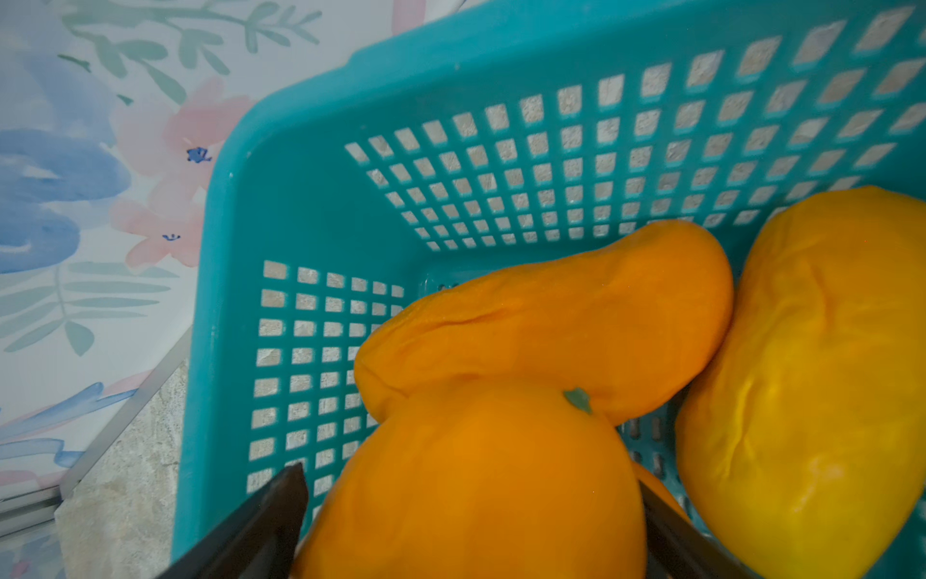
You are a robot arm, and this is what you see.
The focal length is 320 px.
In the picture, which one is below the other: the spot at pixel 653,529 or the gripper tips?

The spot at pixel 653,529

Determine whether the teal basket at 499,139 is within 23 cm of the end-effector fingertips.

Yes

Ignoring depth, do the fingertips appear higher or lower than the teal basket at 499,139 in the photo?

Lower

